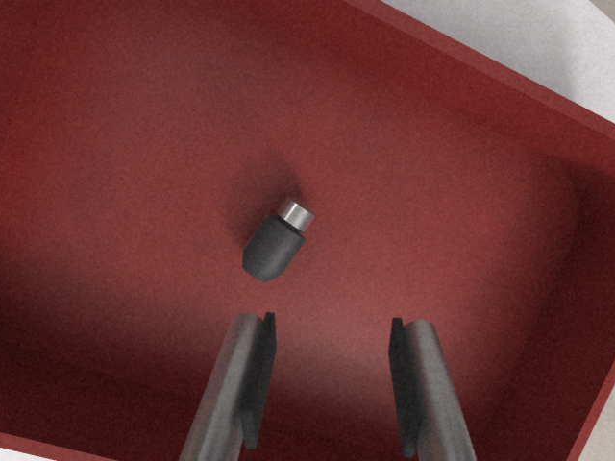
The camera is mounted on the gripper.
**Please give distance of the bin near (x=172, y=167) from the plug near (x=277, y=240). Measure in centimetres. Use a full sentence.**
The straight-line distance between the bin near (x=172, y=167) and the plug near (x=277, y=240) is 6.2 cm.

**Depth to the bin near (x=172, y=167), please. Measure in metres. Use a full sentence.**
The camera sees the bin near (x=172, y=167) at a depth of 0.182 m.

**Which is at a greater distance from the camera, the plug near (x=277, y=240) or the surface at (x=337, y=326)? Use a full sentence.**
Between the plug near (x=277, y=240) and the surface at (x=337, y=326), the object deeper in the scene is the surface at (x=337, y=326).

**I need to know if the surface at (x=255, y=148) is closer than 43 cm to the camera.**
yes

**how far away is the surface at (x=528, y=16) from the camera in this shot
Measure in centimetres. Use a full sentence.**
The surface at (x=528, y=16) appears at a camera distance of 19.1 cm.

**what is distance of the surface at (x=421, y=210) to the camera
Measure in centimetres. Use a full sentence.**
The z-distance from the camera to the surface at (x=421, y=210) is 19.6 cm.

